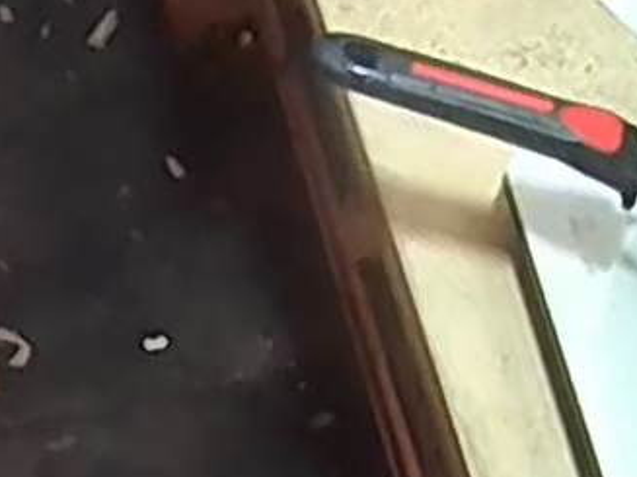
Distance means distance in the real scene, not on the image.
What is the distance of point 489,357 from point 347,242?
0.849 feet

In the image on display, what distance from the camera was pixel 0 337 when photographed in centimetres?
149.0

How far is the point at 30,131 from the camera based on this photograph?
1.62 m

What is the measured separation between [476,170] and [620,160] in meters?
0.18

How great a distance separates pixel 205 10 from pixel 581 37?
0.96 metres

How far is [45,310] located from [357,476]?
425 millimetres

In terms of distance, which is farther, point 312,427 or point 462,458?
point 312,427

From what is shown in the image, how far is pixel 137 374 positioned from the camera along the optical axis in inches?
58.94

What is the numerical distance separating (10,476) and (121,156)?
0.42 metres

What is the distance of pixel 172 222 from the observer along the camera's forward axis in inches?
62.00

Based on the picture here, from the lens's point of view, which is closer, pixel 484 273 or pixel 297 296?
pixel 484 273

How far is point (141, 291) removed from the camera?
1540 mm

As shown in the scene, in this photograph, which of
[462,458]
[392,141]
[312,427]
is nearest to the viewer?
[462,458]

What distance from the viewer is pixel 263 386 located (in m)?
1.48

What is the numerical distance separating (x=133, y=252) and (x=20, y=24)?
0.38m

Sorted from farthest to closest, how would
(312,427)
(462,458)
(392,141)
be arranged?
(312,427), (392,141), (462,458)

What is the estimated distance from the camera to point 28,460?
144.0 cm

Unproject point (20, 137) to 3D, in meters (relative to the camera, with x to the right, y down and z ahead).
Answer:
(-0.379, -0.130, 1.614)

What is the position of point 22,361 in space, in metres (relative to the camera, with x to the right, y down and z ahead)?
(-0.344, 0.142, 1.488)

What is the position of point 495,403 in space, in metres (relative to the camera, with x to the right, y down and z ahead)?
(0.096, 0.090, 0.684)

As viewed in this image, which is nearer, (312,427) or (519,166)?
(519,166)

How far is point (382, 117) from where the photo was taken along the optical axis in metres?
0.75

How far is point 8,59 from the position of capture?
1.66m
